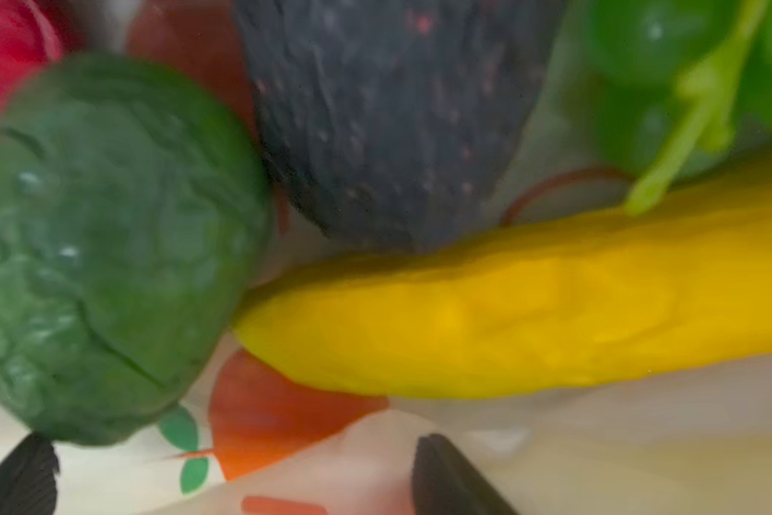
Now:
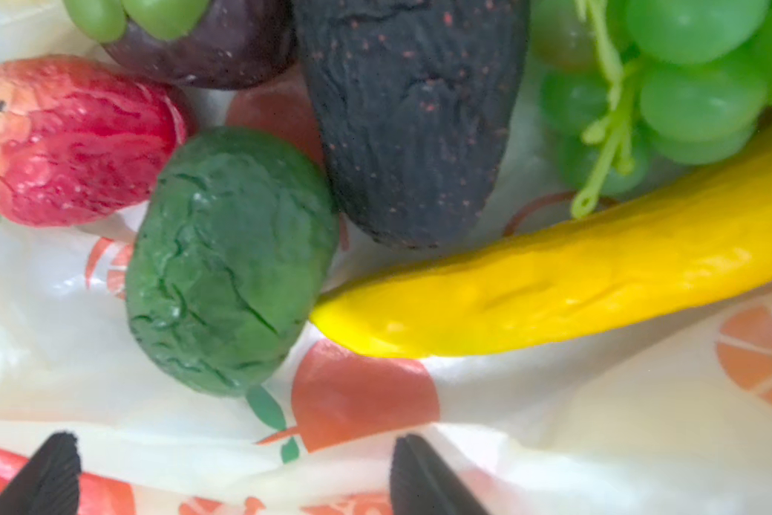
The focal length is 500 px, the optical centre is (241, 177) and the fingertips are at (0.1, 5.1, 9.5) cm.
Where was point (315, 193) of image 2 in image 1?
[232, 170]
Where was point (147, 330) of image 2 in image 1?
out of view
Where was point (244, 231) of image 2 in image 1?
[100, 236]
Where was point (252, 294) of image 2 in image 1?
[114, 332]
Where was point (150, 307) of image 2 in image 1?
out of view
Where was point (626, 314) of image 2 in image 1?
[682, 357]
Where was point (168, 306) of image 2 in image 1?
out of view
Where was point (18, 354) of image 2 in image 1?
out of view
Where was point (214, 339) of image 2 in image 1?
[61, 387]
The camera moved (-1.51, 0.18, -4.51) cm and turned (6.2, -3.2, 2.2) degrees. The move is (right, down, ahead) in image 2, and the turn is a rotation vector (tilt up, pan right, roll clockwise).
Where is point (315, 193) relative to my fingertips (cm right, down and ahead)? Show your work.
In image 1: (232, 170)
Lens distortion: small
Without the rotation = (232, 170) rotated by (-6.2, 3.2, -2.2) degrees = (261, 224)
Shift in x = 261 - 315 = -54 px
Pixels from centre = 261 - 241 = 20 px
Depth = (focal length * move right - pixels from centre * move ahead) / shift = (500 * (-1.51) - 20 * (-4.51)) / (-54) = (-755 - (-90.2)) / (-54) = -664.8 / (-54) = 12.3 cm
Right of the camera = (x - centre x) * depth / focal length = (315 - 241) * 12.3 / 500 = 1.8 cm
Down from the camera = (y - centre y) * depth / focal length = (193 - 177) * 12.3 / 500 = 0.4 cm
Offset = (right, down, depth) - fingertips = (1.8, 0.4, 12.3) - (0.1, 5.1, 9.5) = (1.7, -4.7, 2.8) cm
Would the fingertips close on that exact spot? no
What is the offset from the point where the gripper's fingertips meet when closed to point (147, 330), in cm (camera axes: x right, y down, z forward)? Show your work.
In image 1: out of view, so can't triangulate
Depth: about 12.7 cm
Right of the camera: about -2.4 cm
Down from the camera: about 3.6 cm
Offset = (right, down, depth) - fingertips = (-2.4, 3.6, 12.7) - (0.1, 5.1, 9.5) = (-2.5, -1.5, 3.2) cm
Would the fingertips close on that exact spot? no
